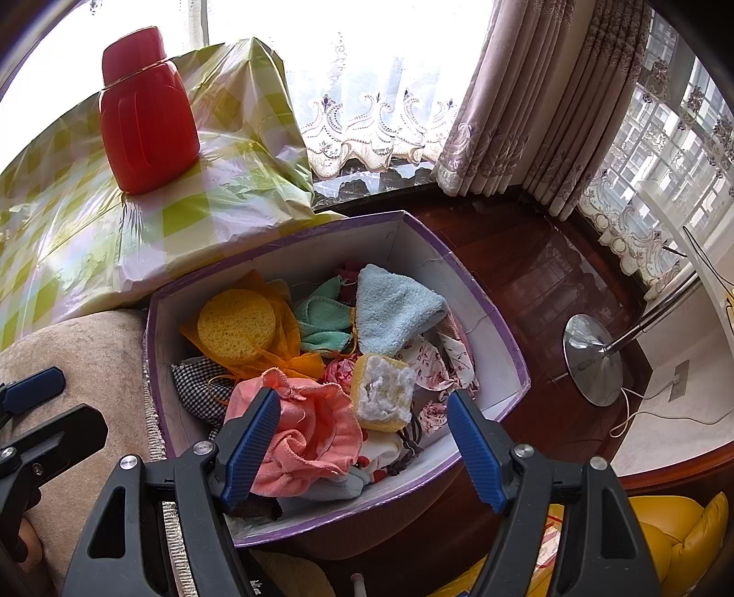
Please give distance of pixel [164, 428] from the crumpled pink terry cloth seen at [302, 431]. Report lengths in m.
0.114
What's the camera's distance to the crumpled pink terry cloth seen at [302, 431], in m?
0.170
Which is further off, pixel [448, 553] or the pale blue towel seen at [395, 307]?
pixel [448, 553]
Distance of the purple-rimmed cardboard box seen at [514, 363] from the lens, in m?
0.237
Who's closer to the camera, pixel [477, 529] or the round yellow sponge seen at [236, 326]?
round yellow sponge seen at [236, 326]
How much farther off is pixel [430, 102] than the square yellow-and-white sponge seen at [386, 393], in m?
0.700
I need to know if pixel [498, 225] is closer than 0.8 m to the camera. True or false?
false
